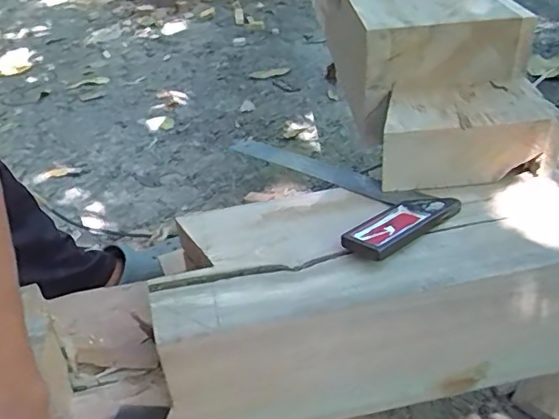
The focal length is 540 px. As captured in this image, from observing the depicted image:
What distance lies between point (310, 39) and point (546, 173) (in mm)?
1480

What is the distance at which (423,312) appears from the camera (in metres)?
0.411

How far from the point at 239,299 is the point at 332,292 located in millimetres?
71

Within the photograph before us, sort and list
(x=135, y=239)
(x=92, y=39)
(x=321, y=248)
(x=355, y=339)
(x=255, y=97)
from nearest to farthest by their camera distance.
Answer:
1. (x=355, y=339)
2. (x=321, y=248)
3. (x=135, y=239)
4. (x=255, y=97)
5. (x=92, y=39)

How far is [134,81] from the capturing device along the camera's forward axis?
1.677 meters

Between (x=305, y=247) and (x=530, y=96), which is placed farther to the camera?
(x=530, y=96)

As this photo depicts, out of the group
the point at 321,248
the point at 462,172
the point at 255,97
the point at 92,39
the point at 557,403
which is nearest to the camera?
the point at 321,248

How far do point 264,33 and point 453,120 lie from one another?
63.34 inches

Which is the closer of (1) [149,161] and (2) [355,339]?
(2) [355,339]

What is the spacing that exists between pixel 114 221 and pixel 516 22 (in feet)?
2.649

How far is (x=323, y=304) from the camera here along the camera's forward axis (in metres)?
0.405

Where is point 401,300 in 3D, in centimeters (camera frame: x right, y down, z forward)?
(9.2, 6.9, 40.9)

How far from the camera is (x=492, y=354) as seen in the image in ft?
1.506

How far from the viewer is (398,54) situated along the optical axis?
0.558 m

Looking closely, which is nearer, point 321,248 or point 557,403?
point 321,248

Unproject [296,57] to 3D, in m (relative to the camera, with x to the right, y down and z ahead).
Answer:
(0.057, -0.501, 1.792)

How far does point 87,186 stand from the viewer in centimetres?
118.8

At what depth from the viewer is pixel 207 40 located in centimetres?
197.0

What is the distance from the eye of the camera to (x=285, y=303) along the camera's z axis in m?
0.412

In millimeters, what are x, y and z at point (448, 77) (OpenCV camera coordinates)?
(175, -137, 563)

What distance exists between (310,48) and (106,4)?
1078 millimetres

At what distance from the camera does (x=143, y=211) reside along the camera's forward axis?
43.55 inches

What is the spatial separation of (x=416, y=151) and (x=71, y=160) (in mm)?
971
